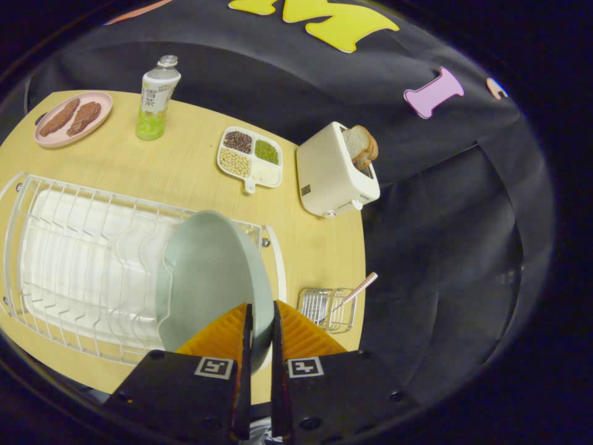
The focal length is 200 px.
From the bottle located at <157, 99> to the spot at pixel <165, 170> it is 16.3 centimeters.
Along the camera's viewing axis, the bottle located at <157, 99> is 19.9 centimeters out.
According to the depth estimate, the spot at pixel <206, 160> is 37.3 centimeters from the camera.
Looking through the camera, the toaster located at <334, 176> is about 40.9 centimeters away.
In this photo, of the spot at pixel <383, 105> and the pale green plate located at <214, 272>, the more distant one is the spot at pixel <383, 105>.
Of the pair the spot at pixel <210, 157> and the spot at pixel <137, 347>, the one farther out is the spot at pixel <210, 157>.
